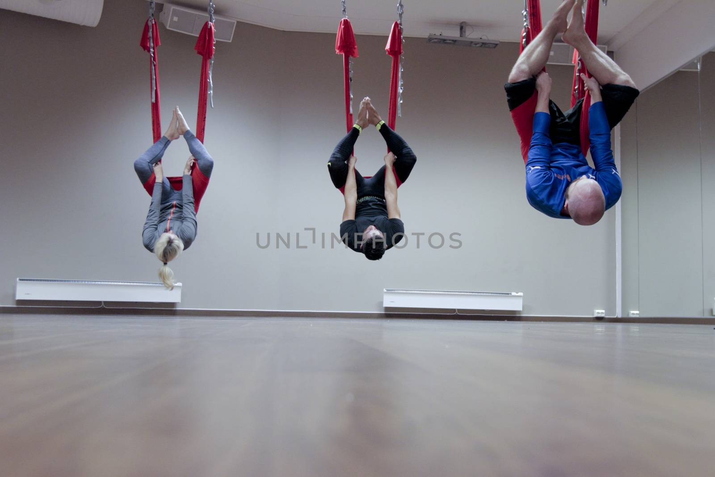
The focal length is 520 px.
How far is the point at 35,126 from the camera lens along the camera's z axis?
552 centimetres

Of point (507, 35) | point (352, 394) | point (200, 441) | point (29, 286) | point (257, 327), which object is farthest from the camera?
point (507, 35)

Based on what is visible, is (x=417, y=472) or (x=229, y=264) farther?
(x=229, y=264)

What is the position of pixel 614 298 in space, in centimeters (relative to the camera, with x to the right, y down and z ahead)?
(307, 72, 620)

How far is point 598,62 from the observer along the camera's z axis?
8.31 feet

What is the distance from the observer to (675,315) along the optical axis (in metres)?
5.39

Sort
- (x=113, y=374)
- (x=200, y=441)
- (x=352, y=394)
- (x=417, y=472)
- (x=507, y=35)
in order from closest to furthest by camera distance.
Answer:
(x=417, y=472), (x=200, y=441), (x=352, y=394), (x=113, y=374), (x=507, y=35)

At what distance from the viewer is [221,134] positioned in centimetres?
589

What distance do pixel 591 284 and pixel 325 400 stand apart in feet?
20.4

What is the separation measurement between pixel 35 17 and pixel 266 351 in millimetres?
5776

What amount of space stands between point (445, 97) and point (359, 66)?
110 cm

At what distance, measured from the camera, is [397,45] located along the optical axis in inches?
130

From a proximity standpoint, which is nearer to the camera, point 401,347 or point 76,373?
point 76,373

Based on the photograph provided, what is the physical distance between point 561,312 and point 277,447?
623 centimetres

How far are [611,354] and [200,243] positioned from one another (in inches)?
192

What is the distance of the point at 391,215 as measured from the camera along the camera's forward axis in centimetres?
332

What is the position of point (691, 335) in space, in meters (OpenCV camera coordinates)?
(1.80, 0.53, 2.80)

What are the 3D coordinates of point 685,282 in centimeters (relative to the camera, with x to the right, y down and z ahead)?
(335, 45, 530)

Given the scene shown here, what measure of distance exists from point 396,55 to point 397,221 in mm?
1075

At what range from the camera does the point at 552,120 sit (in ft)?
9.03

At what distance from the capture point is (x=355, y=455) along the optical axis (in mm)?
424

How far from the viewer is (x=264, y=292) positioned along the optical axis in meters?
5.85

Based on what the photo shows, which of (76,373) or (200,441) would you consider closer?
(200,441)
